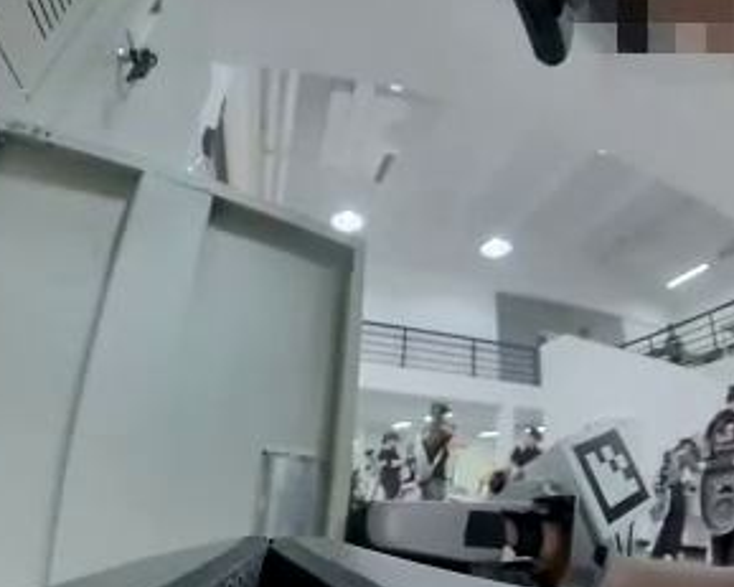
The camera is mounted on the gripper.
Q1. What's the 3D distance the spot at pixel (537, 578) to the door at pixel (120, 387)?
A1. 0.25 metres

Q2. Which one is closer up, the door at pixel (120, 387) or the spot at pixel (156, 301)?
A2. The door at pixel (120, 387)

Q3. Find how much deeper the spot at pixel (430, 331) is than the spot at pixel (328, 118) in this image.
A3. 2.38 metres

